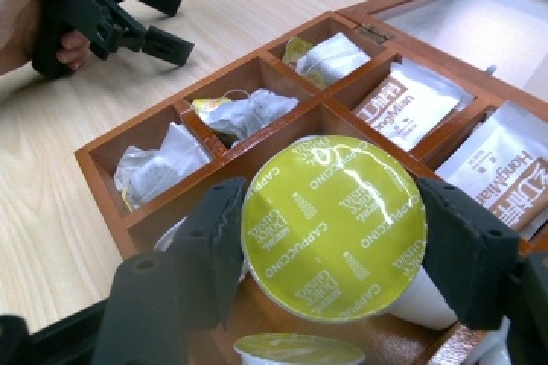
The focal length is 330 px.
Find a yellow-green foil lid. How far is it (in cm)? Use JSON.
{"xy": [334, 224], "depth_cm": 8.4}
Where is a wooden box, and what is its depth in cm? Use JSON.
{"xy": [396, 342], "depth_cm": 15.9}
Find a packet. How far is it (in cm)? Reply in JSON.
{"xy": [519, 166], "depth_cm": 15.9}
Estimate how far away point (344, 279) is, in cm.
8.1
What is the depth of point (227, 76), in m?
0.217
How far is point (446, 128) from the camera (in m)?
0.168
